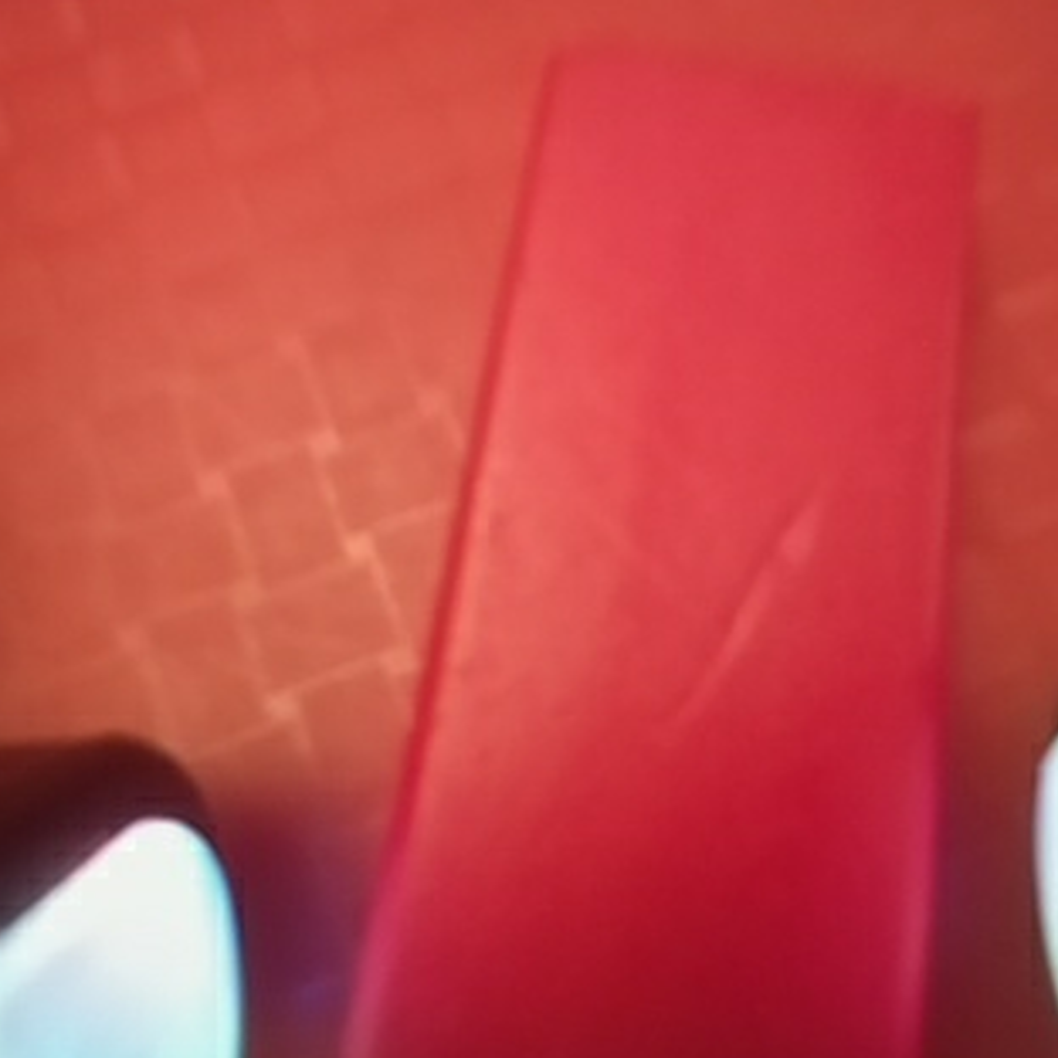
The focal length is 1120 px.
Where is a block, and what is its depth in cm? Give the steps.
Location: (710, 662)
Edges: (439, 623), (943, 662)
Span in pixels = sqrt((943 - 439)**2 + (662 - 623)**2) = 506 px
Real span ~ 3.3 cm
Depth = focal length * real span / span in pixels = 1120 * 3.3 / 506 = 7.3 cm
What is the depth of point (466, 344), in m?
0.09
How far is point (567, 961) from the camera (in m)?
0.07
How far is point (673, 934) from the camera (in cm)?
6.8
